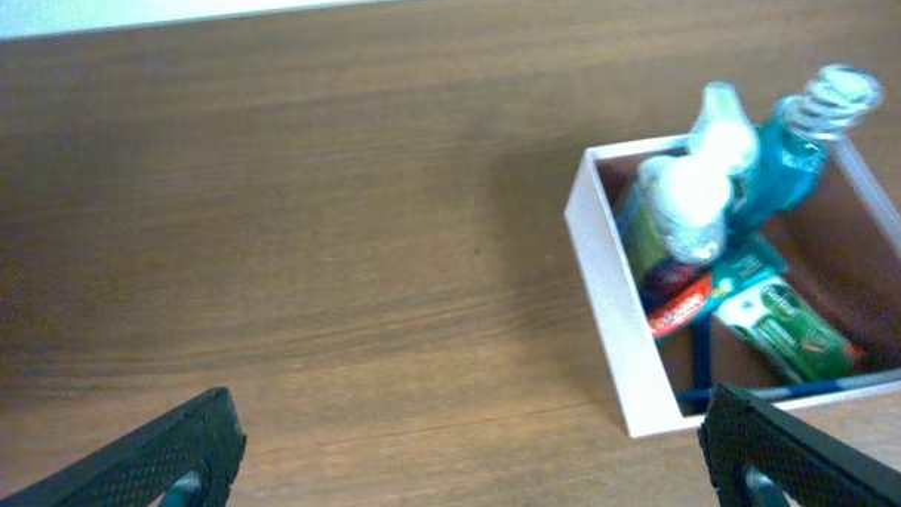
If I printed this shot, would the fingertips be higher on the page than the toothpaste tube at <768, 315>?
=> No
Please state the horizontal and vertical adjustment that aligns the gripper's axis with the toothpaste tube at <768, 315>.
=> 21.7 cm right / 13.3 cm down
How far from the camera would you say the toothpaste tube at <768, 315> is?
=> About 35.4 cm
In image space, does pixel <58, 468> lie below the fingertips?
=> Yes
